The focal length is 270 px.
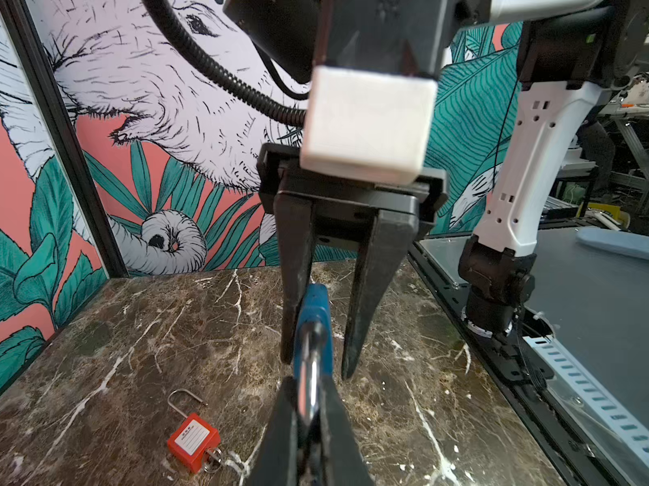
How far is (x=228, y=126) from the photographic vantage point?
1.902ft

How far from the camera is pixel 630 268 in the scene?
23.82 inches

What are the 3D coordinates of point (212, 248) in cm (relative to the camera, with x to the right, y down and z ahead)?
(-29.6, 1.3, 70.1)

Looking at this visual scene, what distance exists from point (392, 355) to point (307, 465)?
0.396m

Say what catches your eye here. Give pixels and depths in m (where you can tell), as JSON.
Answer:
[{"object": "key ring", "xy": [213, 457]}, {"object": "red padlock", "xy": [192, 440], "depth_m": 0.312}]

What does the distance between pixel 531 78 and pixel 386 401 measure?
1.346ft

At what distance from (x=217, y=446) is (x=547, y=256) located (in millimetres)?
741

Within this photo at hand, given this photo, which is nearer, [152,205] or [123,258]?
[152,205]

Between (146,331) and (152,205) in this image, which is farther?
(152,205)

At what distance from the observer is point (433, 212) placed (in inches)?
6.03

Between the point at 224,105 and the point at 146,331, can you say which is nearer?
the point at 146,331

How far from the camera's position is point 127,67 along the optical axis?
20.05 inches

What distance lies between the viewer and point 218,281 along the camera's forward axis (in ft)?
1.988

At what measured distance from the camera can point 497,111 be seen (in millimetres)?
644

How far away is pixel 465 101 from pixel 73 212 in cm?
90.4

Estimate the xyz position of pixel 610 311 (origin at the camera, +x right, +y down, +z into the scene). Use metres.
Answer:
(0.489, 0.110, 0.505)

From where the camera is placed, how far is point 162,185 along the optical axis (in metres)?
0.617

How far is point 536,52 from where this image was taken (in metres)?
0.316
